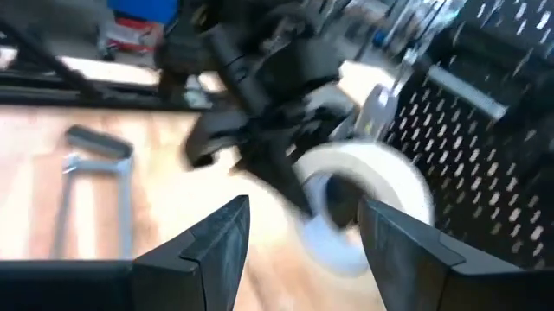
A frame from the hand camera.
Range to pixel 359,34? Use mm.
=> 3500 millimeters
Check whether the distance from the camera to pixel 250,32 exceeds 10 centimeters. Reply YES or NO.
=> YES
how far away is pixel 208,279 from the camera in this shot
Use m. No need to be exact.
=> 0.06 meters
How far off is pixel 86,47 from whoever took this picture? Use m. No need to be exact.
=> 2.04 meters
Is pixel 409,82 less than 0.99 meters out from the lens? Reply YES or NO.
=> YES
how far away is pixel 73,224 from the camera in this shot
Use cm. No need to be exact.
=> 33 centimeters
